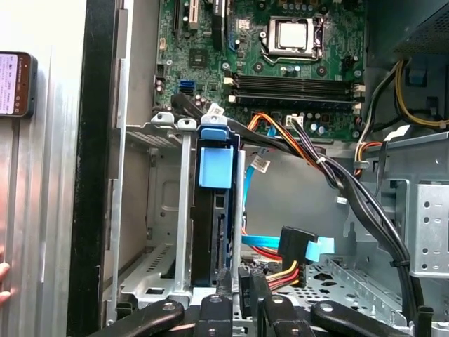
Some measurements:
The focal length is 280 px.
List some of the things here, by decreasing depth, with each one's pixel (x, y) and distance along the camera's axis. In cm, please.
1. metal computer case: [150, 177], 33.5 cm
2. black smartphone: [18, 70], 32.7 cm
3. green motherboard: [185, 53], 32.5 cm
4. black cable bundle: [400, 116], 30.1 cm
5. black cable bundle: [366, 208], 22.4 cm
6. black power connector: [293, 243], 18.6 cm

